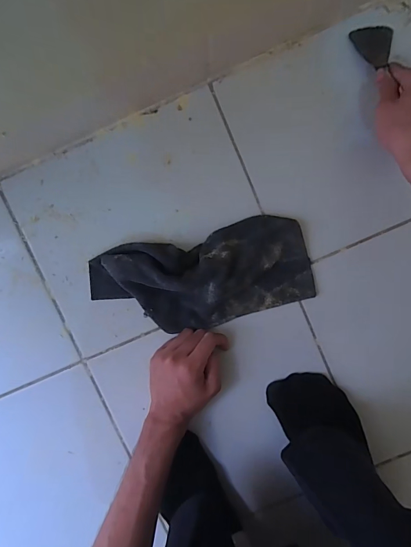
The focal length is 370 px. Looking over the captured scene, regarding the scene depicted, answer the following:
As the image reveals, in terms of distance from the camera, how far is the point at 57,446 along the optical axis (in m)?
0.524

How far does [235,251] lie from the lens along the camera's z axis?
1.528 feet

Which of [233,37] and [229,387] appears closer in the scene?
[233,37]

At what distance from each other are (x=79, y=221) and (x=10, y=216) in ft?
0.288

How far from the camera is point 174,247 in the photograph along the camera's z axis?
1.524ft

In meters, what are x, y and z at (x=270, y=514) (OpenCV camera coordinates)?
(0.089, 0.331, 0.512)

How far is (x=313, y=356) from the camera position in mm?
503

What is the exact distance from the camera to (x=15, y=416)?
52.1 centimetres

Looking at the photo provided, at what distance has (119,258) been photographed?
46.0 centimetres

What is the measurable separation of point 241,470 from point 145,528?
0.525ft

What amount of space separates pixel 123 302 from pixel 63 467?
0.841 feet

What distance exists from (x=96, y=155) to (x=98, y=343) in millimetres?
248

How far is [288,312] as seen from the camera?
49.6cm

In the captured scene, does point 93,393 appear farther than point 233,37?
Yes

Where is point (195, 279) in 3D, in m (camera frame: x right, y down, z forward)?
(-0.011, 0.007, 0.442)

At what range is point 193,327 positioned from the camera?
494 millimetres

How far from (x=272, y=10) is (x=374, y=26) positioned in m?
0.130

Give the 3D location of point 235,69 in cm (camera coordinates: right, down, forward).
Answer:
(3.7, -25.4, 46.3)

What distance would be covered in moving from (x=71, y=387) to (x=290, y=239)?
358mm

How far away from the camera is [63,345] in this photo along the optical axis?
19.74 inches
